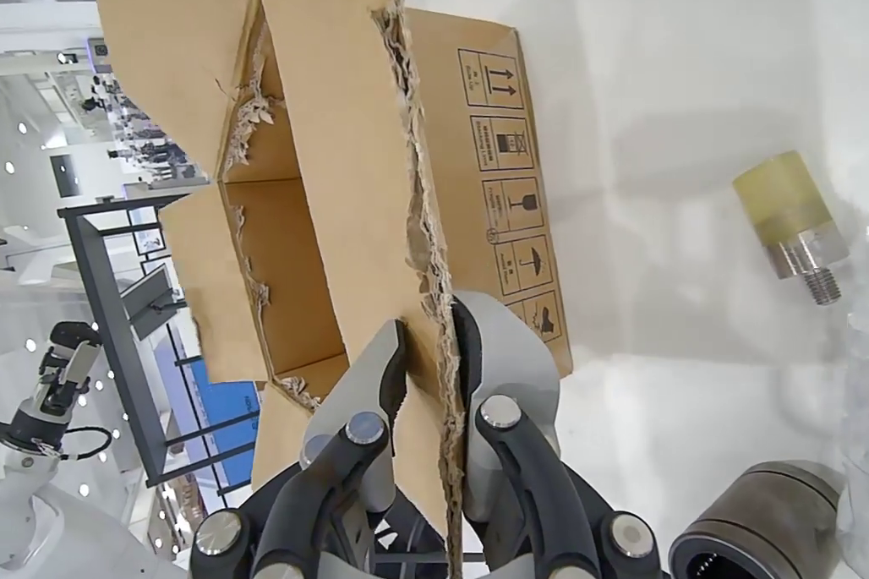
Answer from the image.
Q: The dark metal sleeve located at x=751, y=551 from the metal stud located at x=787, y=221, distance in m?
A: 0.130
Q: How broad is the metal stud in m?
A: 0.027
